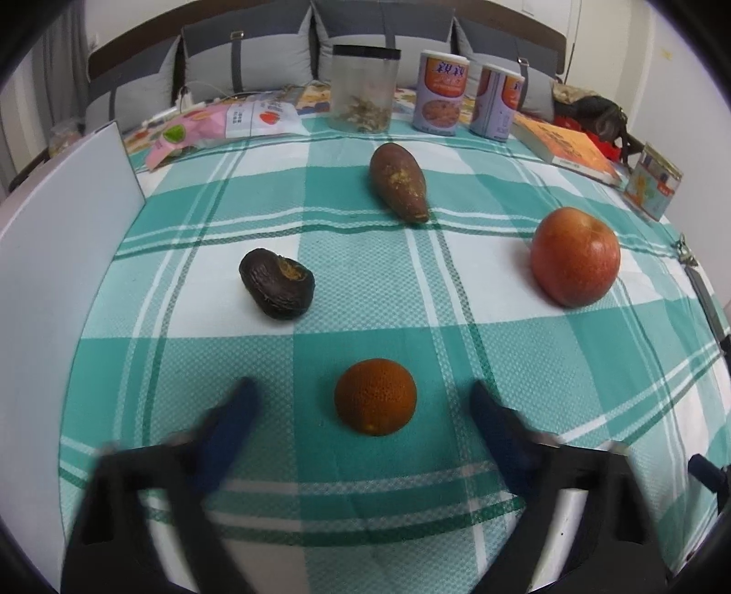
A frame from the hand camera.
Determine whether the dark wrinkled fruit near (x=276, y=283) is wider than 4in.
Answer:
No
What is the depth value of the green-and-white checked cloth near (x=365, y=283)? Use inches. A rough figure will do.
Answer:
6in
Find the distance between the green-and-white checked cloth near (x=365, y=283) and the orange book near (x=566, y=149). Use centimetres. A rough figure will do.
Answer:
45cm
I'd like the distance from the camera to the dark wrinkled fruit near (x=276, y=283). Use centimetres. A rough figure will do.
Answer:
12cm
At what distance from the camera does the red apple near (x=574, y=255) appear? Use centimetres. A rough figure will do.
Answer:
13cm
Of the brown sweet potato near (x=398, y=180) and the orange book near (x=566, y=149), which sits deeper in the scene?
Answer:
The orange book
